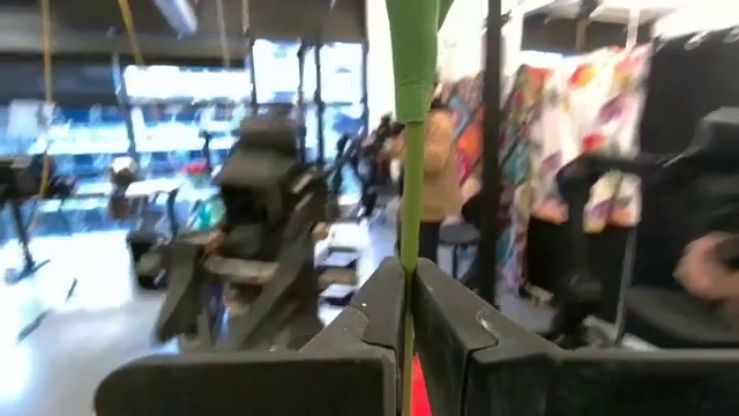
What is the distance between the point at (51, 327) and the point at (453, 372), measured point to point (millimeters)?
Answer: 3373 millimeters.
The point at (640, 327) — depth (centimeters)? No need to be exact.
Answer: 218 centimeters.
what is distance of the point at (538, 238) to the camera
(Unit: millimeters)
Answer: 2750 millimeters.
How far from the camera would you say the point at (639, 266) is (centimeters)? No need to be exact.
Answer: 209 centimeters.
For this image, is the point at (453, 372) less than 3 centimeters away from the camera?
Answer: No.
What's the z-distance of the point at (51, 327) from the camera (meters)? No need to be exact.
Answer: 2.51 meters.
